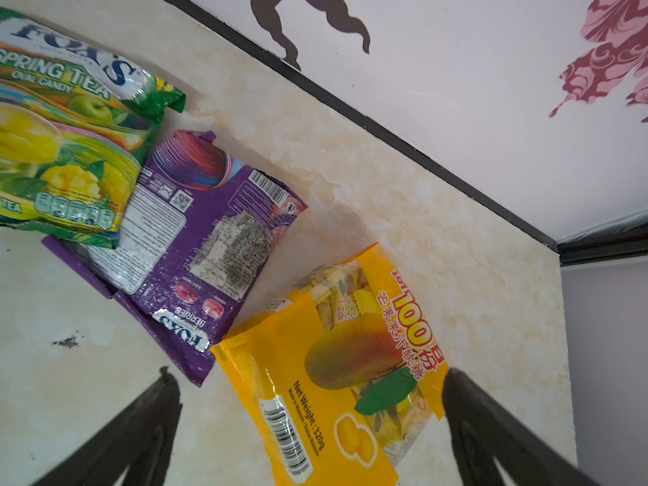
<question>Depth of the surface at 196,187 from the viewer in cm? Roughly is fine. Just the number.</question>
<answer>19</answer>
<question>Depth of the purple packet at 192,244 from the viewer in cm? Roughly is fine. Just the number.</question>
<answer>19</answer>
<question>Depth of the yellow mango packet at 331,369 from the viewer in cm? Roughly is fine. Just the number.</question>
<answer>19</answer>
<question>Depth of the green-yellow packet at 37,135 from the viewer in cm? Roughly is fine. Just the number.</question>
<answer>16</answer>
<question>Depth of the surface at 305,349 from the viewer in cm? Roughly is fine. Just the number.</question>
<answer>18</answer>
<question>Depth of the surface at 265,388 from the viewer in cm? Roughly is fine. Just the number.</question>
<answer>17</answer>
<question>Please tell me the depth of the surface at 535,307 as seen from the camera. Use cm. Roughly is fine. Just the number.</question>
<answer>41</answer>
